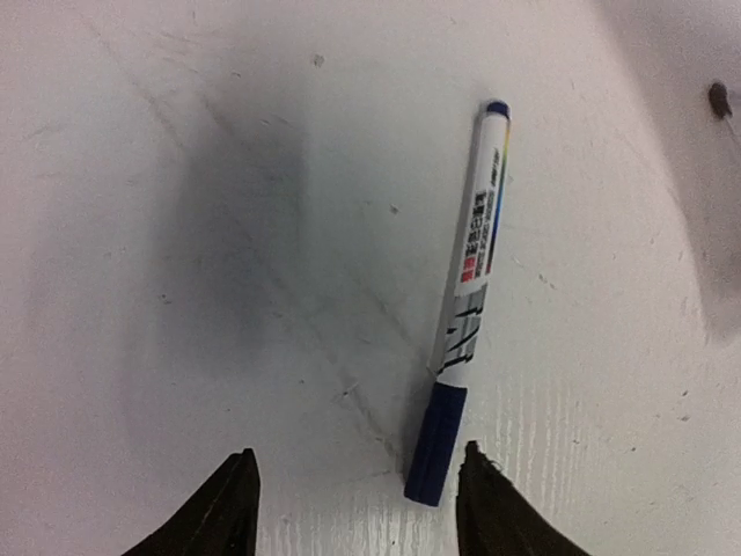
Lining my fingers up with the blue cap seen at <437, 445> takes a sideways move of 2.3 centimeters to the right.
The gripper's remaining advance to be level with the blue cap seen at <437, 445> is 1.7 centimeters.
